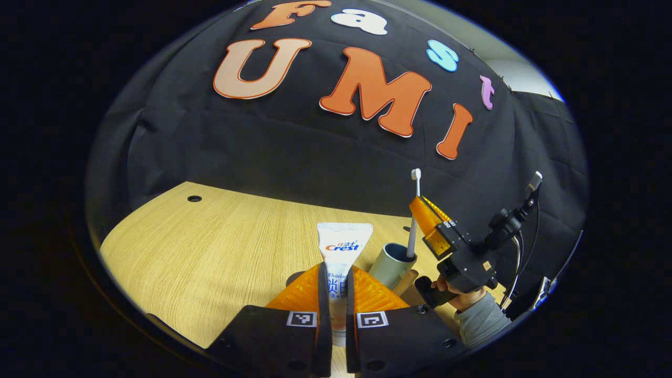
[request] How far away does the point at 359,199 sit from the point where this was shot?
[reply] Maybe 37 in.
[request] Next, the distance between the point at 329,96 and the point at 267,115.
[reply] roughly 12 in
[request] What depth does the camera see the point at 267,115 at?
[reply] It's about 25 in away.
[request] I need to know if the point at 458,160 is closer than 20 in to the camera.
[reply] No.
[request] Quick one: depth of the point at 228,266?
[reply] Around 13 in.
[request] What's the camera's distance to the point at 248,161?
[reply] Looks like 29 in.
